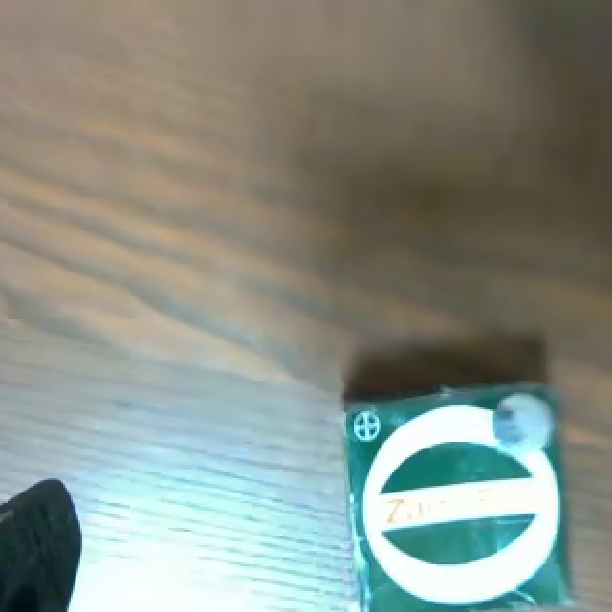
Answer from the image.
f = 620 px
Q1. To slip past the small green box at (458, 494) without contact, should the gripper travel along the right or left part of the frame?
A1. left

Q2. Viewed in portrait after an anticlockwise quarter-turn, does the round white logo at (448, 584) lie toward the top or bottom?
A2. top

